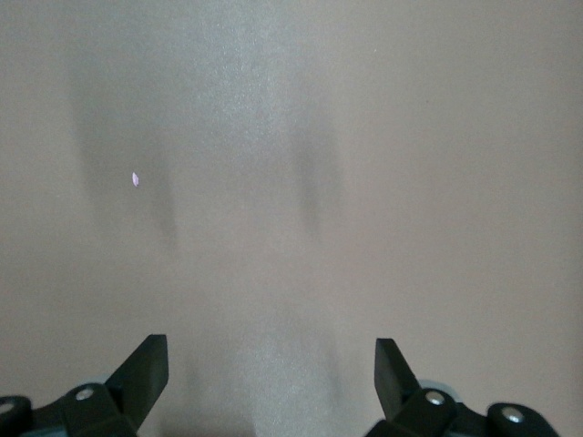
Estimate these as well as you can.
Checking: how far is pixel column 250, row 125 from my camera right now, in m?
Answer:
Somewhere near 0.232 m.
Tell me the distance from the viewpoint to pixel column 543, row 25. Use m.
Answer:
I'd estimate 0.259 m.
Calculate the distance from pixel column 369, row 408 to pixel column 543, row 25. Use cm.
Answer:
I get 30.7 cm.
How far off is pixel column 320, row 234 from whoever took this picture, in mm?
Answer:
241 mm, roughly.
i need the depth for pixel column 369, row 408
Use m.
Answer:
About 0.251 m.
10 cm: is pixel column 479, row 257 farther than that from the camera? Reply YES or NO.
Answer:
YES
